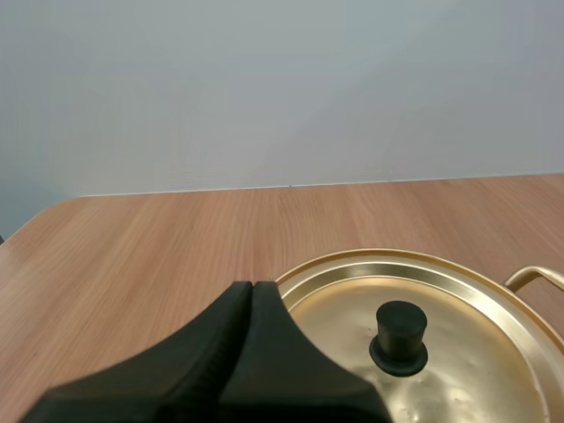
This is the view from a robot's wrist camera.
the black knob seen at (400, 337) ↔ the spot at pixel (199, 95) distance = 366 mm
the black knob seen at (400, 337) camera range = 162 mm
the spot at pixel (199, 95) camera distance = 431 mm
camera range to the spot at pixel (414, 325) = 165 mm
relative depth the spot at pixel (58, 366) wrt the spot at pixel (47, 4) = -102 mm
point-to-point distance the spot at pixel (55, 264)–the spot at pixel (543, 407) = 424 mm
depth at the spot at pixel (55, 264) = 385 mm
